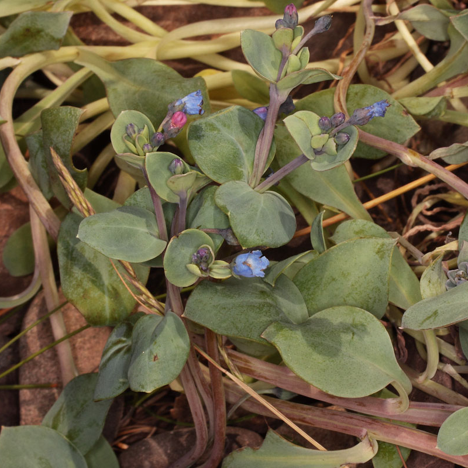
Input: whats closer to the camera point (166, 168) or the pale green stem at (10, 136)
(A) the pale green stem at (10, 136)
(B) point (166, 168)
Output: B
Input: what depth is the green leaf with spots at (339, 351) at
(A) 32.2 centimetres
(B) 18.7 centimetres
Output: B
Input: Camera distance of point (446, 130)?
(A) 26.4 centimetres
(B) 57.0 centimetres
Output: A
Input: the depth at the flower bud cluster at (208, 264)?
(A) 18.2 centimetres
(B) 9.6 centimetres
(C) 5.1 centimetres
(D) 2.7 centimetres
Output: A
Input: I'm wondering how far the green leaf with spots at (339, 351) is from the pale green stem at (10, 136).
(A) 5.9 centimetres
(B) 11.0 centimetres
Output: B
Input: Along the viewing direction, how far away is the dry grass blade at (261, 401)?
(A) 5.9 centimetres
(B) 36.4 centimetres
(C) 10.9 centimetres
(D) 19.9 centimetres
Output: D
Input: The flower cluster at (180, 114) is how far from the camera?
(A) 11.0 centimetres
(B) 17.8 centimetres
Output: B
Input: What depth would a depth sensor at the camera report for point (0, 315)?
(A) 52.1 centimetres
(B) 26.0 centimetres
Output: B
